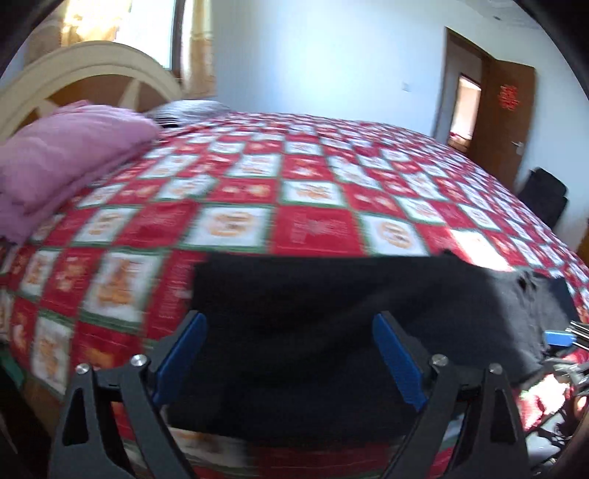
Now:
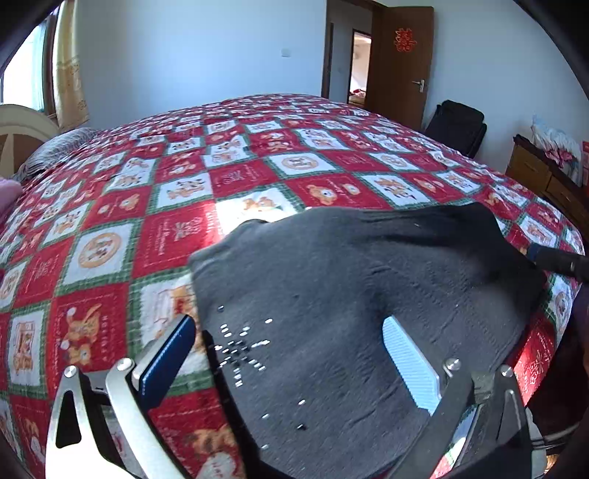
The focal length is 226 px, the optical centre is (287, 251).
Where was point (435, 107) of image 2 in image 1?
[527, 172]
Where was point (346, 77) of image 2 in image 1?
[449, 119]
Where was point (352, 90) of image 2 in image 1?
[450, 133]
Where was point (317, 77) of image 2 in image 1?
[429, 118]
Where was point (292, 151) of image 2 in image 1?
[467, 203]
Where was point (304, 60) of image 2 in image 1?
[421, 97]
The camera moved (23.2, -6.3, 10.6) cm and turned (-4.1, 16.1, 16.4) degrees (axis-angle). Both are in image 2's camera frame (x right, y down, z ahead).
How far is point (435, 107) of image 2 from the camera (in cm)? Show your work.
Match in image 1: (527, 172)
Lens distortion: too large to triangulate
Depth ≈ 165.2 cm
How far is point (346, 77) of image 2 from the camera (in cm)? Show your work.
Match in image 1: (449, 119)
Lens distortion: too large to triangulate
Depth ≈ 330.9 cm
